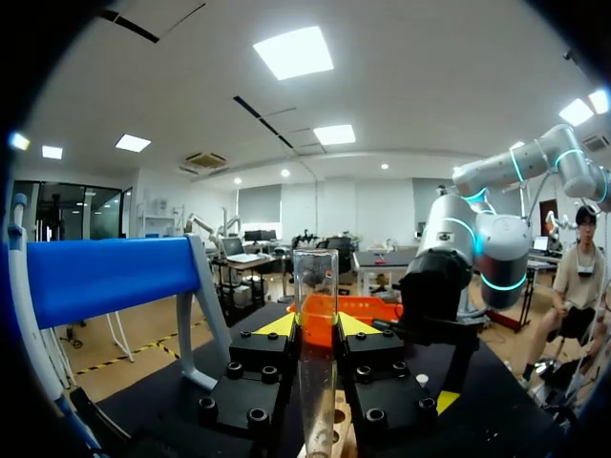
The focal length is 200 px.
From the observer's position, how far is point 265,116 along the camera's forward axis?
2336mm

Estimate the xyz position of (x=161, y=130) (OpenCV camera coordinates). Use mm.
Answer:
(-2291, -1622, 2033)

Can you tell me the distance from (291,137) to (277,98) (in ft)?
3.583

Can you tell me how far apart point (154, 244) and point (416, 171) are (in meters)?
5.113

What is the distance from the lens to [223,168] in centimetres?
416.9

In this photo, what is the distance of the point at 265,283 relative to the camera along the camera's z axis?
290.9 centimetres

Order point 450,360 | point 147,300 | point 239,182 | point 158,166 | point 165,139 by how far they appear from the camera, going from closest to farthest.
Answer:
point 147,300
point 450,360
point 165,139
point 158,166
point 239,182

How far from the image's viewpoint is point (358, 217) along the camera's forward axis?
5.113 meters

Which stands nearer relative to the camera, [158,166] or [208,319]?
[208,319]

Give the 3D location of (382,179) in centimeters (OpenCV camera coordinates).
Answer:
(174.4, -154.9, 496.3)

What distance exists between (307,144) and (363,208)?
93.74 inches

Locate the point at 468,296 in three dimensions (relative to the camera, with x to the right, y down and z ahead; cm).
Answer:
(180.5, 67.9, 183.4)

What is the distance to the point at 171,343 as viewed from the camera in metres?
1.386

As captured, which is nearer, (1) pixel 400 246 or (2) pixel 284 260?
(2) pixel 284 260

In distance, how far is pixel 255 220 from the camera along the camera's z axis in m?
5.860

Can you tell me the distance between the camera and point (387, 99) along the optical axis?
1915mm

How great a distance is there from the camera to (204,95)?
5.328 ft

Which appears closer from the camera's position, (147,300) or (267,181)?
(147,300)

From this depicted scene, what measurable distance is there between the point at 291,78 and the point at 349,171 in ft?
10.407

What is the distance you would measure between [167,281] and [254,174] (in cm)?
492.0

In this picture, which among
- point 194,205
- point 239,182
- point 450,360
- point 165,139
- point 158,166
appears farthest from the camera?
point 239,182

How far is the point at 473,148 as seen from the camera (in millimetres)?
2649

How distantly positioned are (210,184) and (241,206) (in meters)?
1.237
